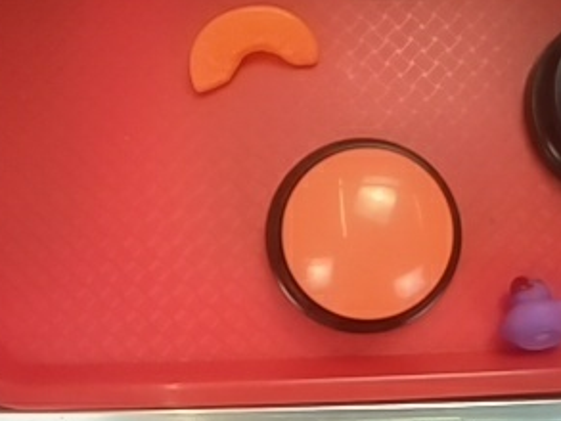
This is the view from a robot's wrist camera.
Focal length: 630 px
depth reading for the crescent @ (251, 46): 11.7 inches
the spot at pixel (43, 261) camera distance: 11.8 inches
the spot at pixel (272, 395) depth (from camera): 10.8 inches
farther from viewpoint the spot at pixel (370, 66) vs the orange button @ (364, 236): The spot at pixel (370, 66)
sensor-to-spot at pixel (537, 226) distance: 11.3 inches
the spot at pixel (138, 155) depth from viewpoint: 11.9 inches
